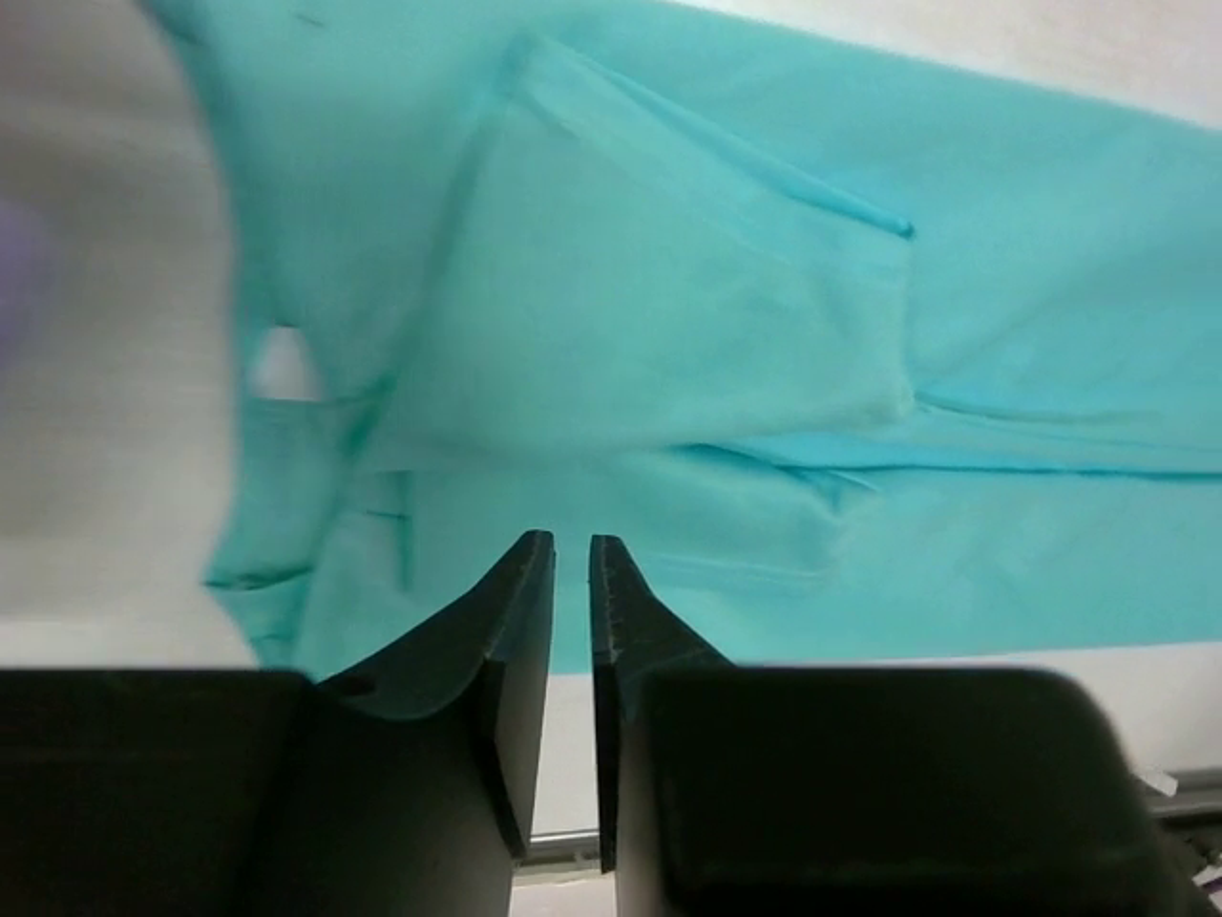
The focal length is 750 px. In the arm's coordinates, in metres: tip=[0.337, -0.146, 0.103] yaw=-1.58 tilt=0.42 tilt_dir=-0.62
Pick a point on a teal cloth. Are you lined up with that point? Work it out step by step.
Teal cloth: pixel (842, 325)
Spot straight below the gripper: (506, 368)
Gap right in the picture ≈ 0.109 m
Gap up in the picture ≈ 0.005 m
Picture right, in the arm's axes = (cos(yaw), sin(yaw)) = (cos(-1.58), sin(-1.58)) = (-0.009, -1.000)
Picture up, in the arm's axes = (-sin(yaw), cos(yaw)) = (1.000, -0.009)
Move = gap right × picture right + gap up × picture up = 0.109 × (-0.009, -1.000) + 0.005 × (1.000, -0.009) = (0.004, -0.109) m
New position = tip + move = (0.337, -0.146) + (0.004, -0.109) = (0.341, -0.255) m
Distance to move = √(0.004² + (-0.109)²) = 0.109 m
Lined up (within 0.02 m)? 0.109 ≥ 0.02, so no
